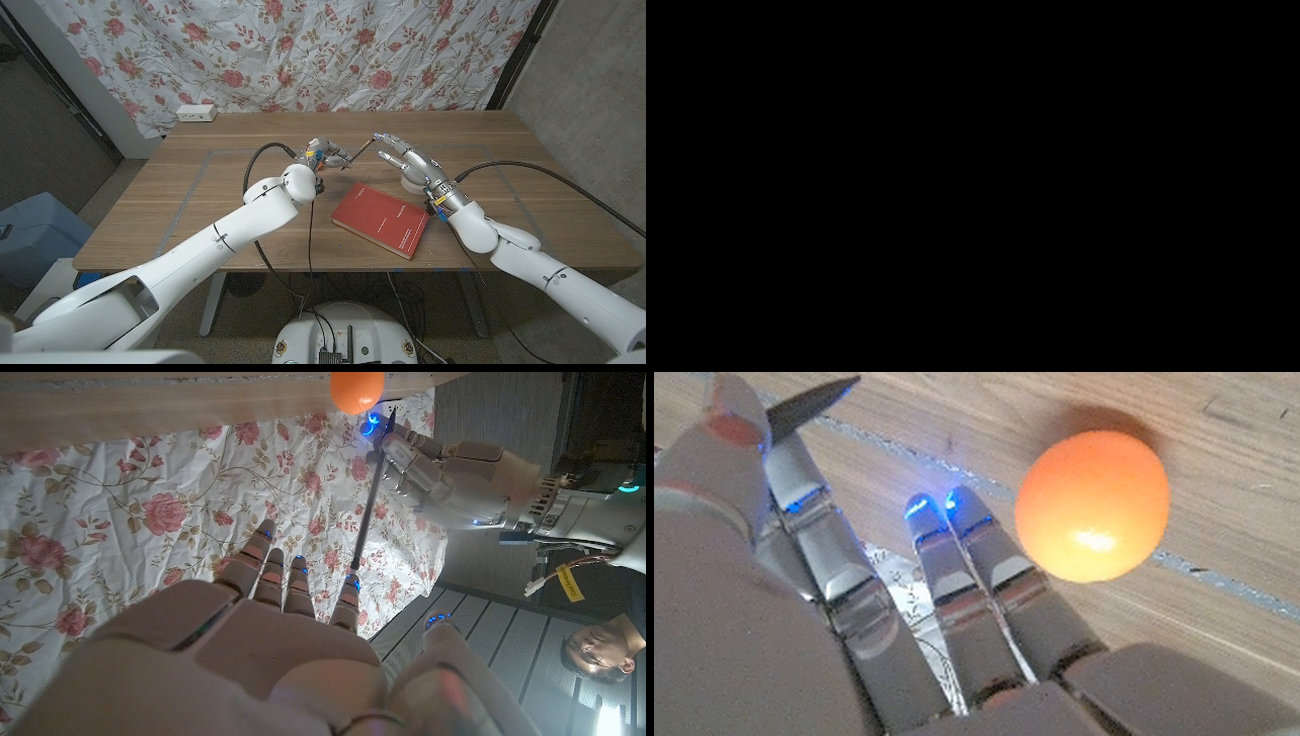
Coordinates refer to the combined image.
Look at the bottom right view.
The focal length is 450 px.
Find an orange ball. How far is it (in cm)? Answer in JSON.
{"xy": [1093, 501], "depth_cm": 21.5}
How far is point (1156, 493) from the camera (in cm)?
21.8
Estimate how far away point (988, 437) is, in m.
0.293
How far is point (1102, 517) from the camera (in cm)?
21.6
